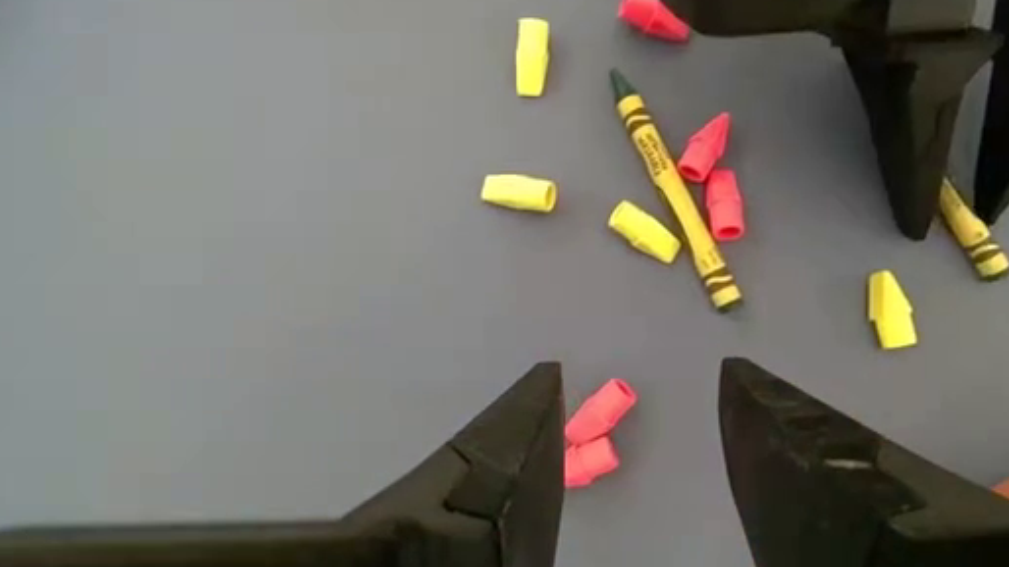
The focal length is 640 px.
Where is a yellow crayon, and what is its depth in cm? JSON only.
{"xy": [711, 269], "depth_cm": 20.8}
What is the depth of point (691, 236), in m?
0.210
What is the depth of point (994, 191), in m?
0.210
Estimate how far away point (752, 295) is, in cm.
21.4
